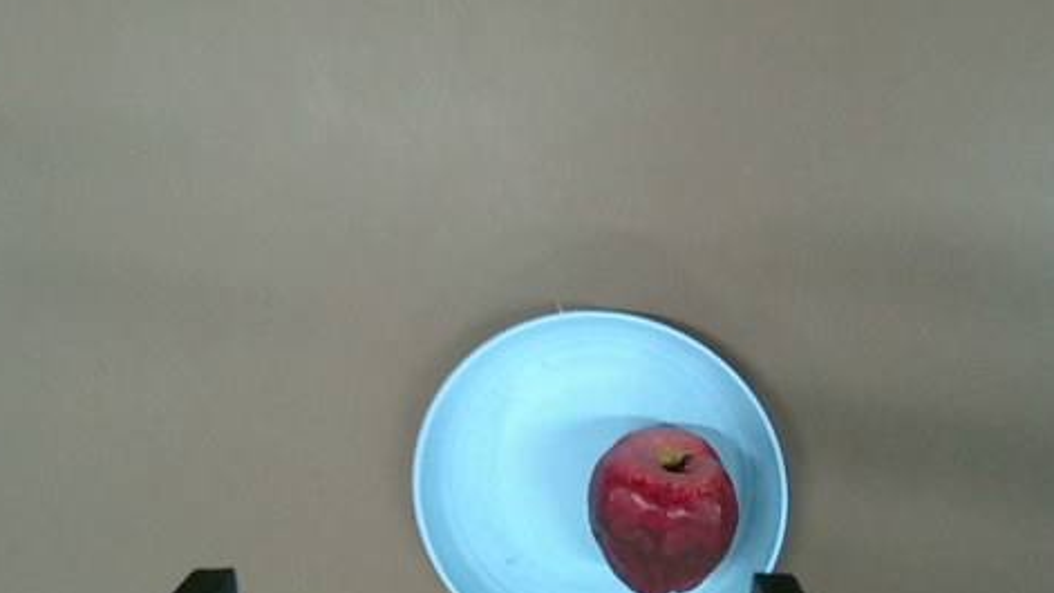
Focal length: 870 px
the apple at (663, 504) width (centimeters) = 7.2
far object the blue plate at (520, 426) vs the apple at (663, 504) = blue plate
